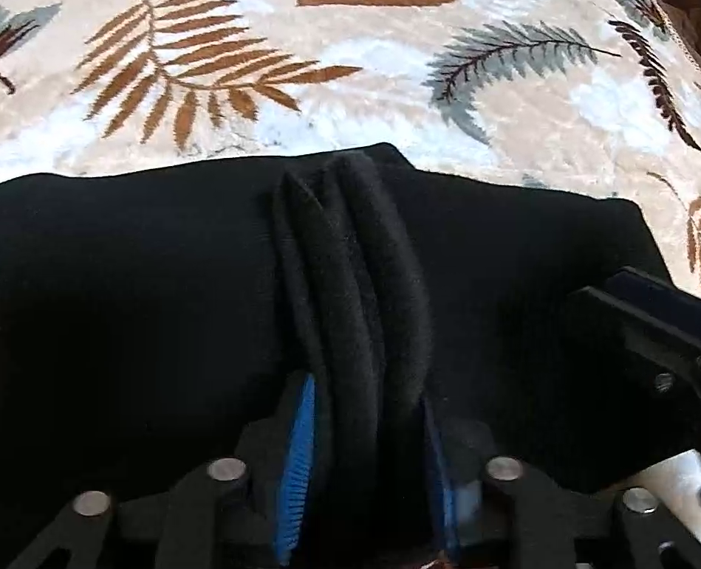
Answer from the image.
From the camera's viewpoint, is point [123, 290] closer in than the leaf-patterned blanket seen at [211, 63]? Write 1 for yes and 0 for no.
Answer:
1
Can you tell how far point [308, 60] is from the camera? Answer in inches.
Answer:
That's 8.9 in.
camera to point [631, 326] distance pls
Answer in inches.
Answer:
Around 4.0 in.
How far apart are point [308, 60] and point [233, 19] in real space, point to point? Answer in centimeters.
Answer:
Estimated: 6.0 cm.
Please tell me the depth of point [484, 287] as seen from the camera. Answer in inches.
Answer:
The camera is 5.6 in from point [484, 287].
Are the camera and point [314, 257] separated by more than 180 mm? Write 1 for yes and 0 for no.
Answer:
0
